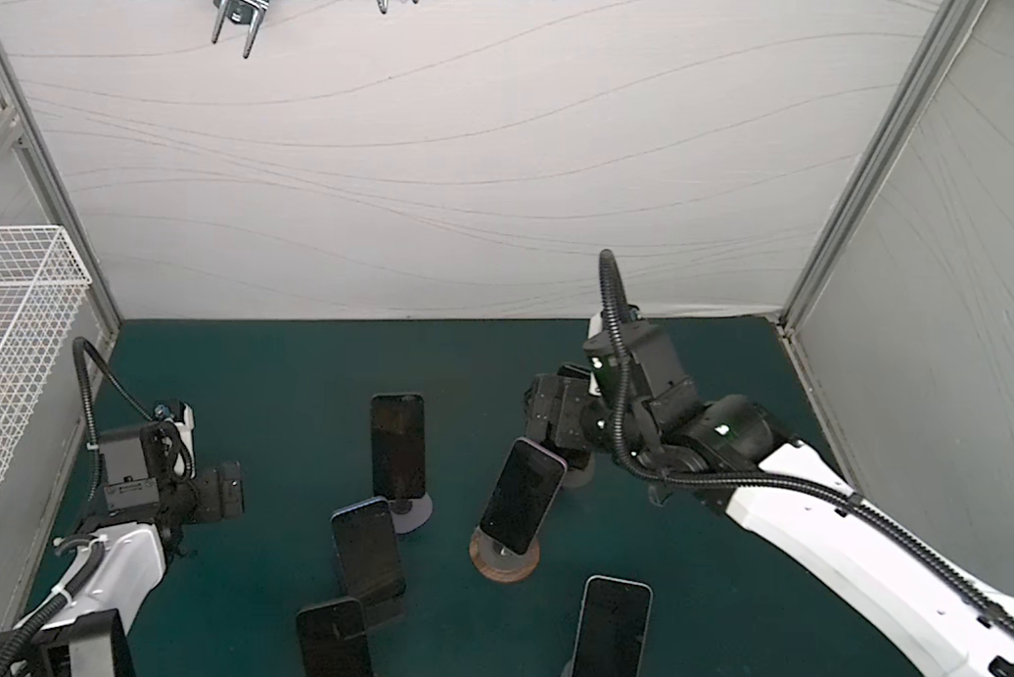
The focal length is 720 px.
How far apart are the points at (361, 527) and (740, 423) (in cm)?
43.6
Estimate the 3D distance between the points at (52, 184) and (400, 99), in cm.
52.5
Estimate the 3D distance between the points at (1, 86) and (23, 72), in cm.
3.5
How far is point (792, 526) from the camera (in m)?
0.496
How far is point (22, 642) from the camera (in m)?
0.443
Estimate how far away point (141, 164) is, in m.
1.037
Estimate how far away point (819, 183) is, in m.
1.083
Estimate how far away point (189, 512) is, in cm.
83.0
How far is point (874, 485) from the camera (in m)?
1.081
